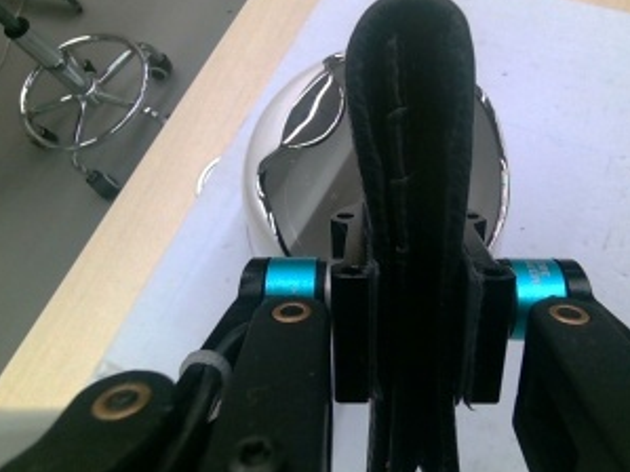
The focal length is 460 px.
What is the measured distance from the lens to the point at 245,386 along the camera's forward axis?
61 mm

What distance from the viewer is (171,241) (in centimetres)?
33.2

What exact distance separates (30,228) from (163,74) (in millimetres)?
505

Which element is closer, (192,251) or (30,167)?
(192,251)

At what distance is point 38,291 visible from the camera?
44.85 inches

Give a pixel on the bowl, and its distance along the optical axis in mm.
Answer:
[287,184], 199 mm

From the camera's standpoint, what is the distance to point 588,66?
0.307 m

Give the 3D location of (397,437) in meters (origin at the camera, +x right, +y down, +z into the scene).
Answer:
(0.017, 0.041, 0.091)

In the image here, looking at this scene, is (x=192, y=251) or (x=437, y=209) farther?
(x=192, y=251)

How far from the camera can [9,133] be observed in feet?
4.344

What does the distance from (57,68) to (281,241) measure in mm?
1070

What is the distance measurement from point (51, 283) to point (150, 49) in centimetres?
61.2

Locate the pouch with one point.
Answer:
(414, 152)

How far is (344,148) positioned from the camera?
0.193 metres

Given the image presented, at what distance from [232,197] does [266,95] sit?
3.64 inches

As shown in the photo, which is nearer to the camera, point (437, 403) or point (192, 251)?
point (437, 403)

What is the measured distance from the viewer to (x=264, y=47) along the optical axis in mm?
395

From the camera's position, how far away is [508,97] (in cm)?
31.2

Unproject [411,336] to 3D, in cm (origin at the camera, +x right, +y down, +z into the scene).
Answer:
(1.9, 2.0, 8.9)
